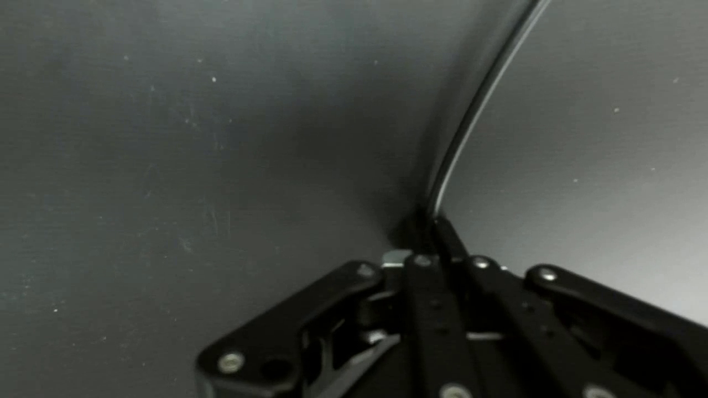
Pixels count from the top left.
### How far does pixel (40, 59) lie from the point of view of this shot? Report lengths in inches. Digits only.
5.5

### Let me know the depth of pixel (474, 45). Report lengths in inches. Digits only.
5.5

### What's the depth to pixel (461, 19)? Report lengths in inches. Digits only.
5.4

